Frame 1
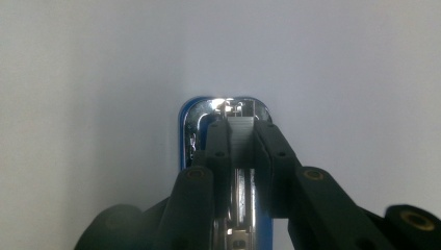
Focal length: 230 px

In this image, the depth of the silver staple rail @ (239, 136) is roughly 9.3 centimeters.
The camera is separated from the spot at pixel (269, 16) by 15.6 centimeters.
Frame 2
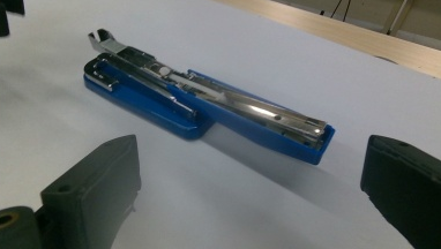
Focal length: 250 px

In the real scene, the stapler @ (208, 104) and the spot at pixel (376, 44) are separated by 26.7 centimeters, point to point.
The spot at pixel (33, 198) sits 15.8 centimeters from the camera.
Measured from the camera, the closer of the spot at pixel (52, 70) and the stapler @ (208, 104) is the stapler @ (208, 104).
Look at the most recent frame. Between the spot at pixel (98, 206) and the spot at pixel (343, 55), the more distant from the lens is the spot at pixel (343, 55).
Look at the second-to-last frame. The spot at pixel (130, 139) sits 13.8 centimeters from the camera.
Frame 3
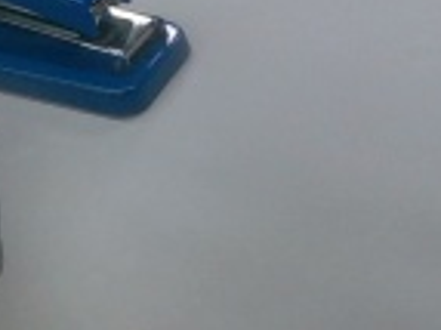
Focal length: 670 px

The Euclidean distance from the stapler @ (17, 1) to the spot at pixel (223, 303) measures 13.3 centimeters.
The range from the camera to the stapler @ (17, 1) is 23.9 centimeters.
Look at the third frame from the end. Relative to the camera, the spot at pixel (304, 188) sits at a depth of 6.1 centimeters.
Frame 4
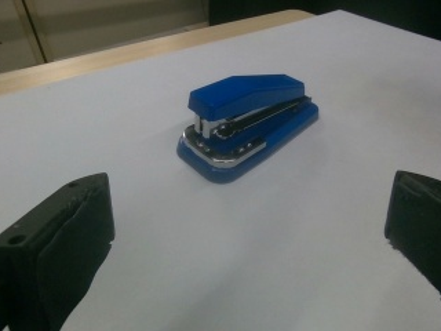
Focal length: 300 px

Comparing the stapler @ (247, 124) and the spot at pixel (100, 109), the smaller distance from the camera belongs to the stapler @ (247, 124).
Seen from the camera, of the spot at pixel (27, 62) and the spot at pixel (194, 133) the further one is the spot at pixel (27, 62).
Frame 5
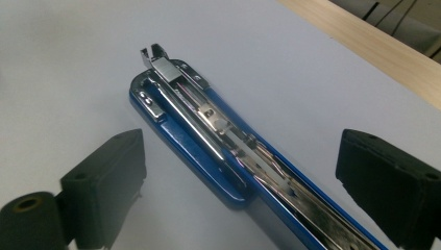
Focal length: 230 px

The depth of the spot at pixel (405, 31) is 106.6 centimeters.
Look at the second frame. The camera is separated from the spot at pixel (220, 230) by 14.1 centimeters.
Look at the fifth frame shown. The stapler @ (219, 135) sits 14.3 centimeters from the camera.
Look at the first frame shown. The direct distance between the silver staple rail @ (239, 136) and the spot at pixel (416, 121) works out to 15.8 centimeters.
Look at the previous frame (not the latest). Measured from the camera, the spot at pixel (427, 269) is 7.6 centimeters away.
